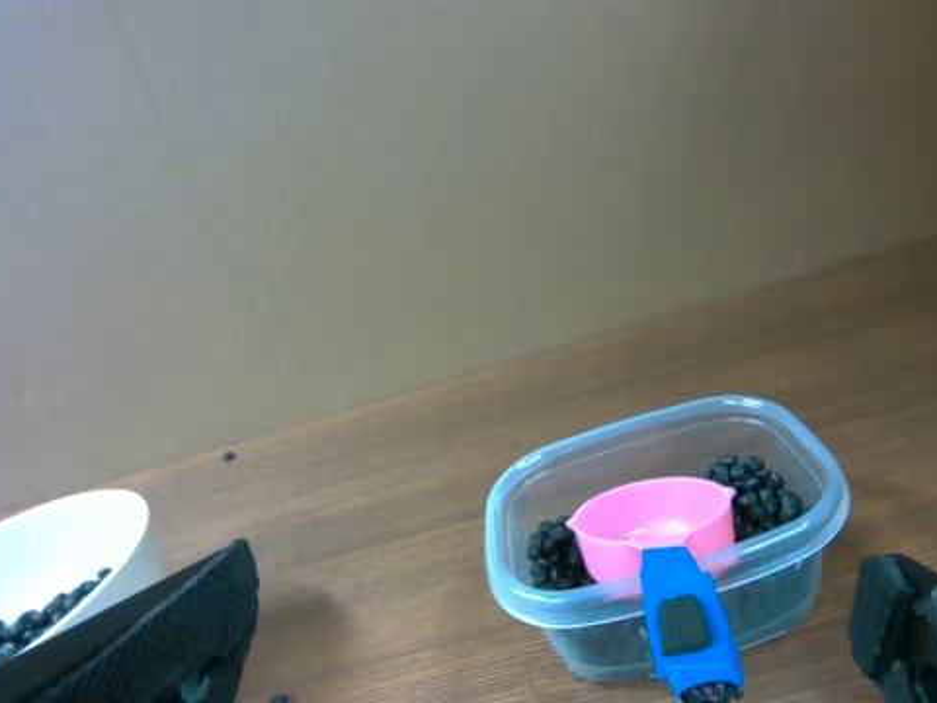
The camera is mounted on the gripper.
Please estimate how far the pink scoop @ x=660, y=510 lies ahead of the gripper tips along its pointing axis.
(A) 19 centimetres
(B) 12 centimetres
A
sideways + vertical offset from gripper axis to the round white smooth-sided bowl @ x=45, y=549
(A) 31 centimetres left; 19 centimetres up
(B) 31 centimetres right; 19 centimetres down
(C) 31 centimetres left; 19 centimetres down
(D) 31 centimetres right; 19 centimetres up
C
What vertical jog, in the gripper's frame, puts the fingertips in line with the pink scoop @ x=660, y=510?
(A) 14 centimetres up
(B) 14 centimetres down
B
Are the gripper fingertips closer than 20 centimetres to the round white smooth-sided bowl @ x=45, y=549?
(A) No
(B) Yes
A
